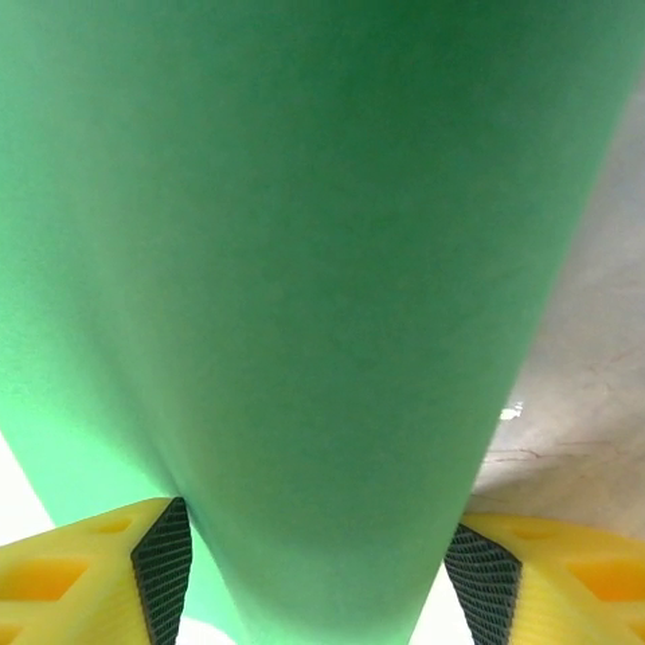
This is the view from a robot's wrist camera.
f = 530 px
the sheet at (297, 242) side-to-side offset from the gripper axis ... Left 3 millimeters
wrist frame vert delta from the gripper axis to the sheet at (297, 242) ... Up 57 millimeters
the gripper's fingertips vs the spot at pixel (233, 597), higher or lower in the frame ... Higher
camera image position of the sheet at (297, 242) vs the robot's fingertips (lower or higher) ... Higher
